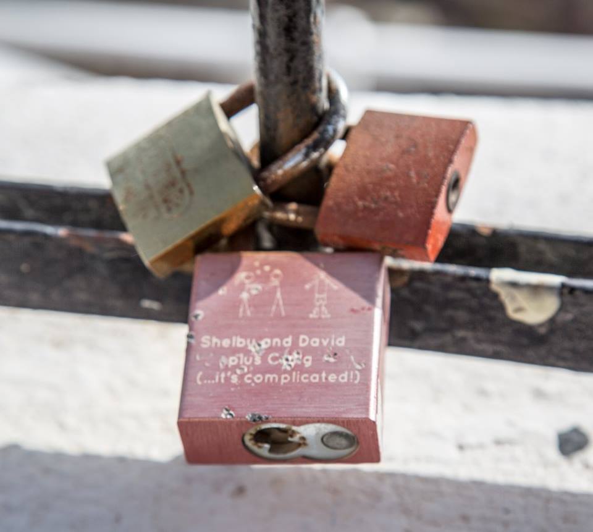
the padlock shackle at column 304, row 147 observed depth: 269 millimetres
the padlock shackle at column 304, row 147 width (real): 24 millimetres
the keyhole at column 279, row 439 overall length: 11 millimetres
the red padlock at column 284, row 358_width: 43 millimetres
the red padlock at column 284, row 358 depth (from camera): 248 millimetres
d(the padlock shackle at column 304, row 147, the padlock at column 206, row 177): 22 millimetres
